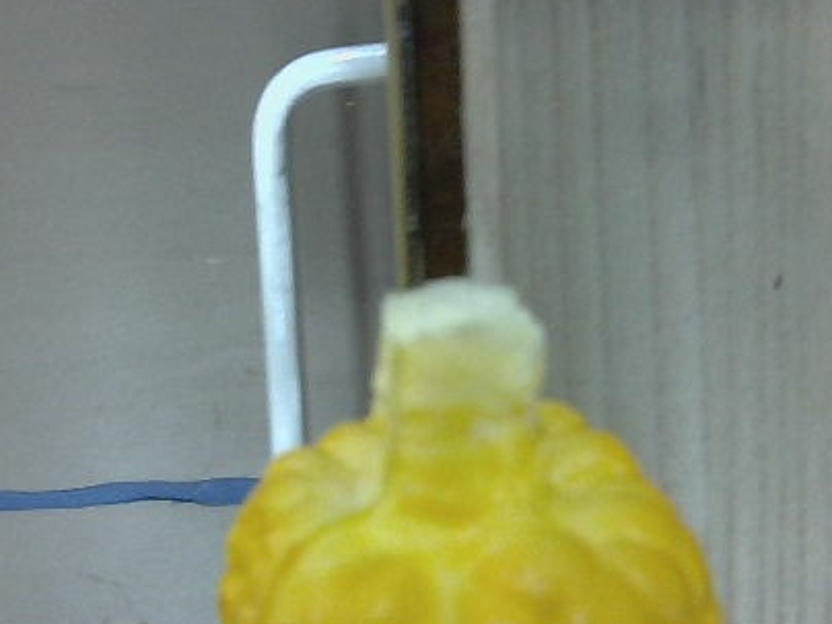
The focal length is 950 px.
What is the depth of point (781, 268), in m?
0.244
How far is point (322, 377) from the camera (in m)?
0.377
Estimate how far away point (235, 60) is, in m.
0.365
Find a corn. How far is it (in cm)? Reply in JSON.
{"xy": [466, 598], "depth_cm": 10.0}
